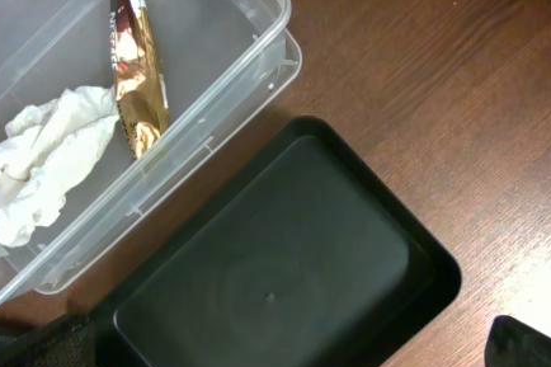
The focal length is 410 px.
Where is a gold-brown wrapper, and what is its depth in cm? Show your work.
Pixel: (133, 52)
Endpoints: (113, 71), (159, 63)
Apparent size = sqrt((159 - 113)**2 + (71 - 63)**2) = 47 px
Physical size ~ 4.0 cm
Distance from the camera = focal length * physical size / apparent size = 410 * 4.0 / 47 = 34.9 cm
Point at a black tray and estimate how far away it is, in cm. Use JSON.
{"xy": [300, 278], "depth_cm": 36.0}
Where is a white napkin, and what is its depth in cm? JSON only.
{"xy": [27, 168], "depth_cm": 33.7}
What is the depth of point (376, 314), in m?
0.35
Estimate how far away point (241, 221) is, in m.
0.37
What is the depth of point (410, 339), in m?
0.35
